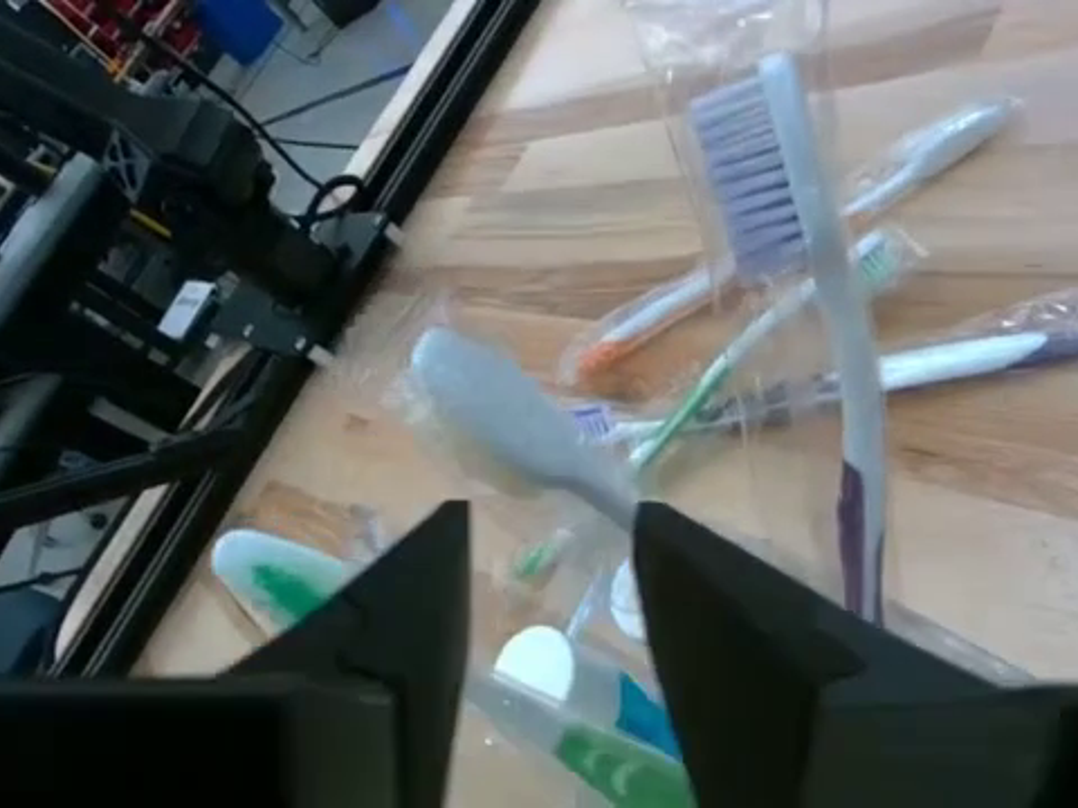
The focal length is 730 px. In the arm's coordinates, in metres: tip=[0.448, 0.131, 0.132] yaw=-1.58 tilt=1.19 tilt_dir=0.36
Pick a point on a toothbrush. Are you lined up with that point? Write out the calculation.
Toothbrush: at (930, 149)
Going straight down, the gripper lands at: (889, 735)
Offset right in the image ≈ 0.080 m
Offset up in the image ≈ 0.189 m
Image right, in the arm's axes = (cos(yaw), sin(yaw)) = (cos(-1.58), sin(-1.58)) = (-0.009, -1.000)
Image up, in the arm's axes = (-sin(yaw), cos(yaw)) = (1.000, -0.009)
Move = offset right * image right + offset up * image up = 0.080 * (-0.009, -1.000) + 0.189 * (1.000, -0.009) = (0.188, -0.082) m
New position = tip + move = (0.448, 0.131) + (0.188, -0.082) = (0.636, 0.049) m
Length of the move = sqrt(0.188^2 + (-0.082)^2) = 0.205 m
Lined up (within 0.02 m)? 0.205 >= 0.02, so no
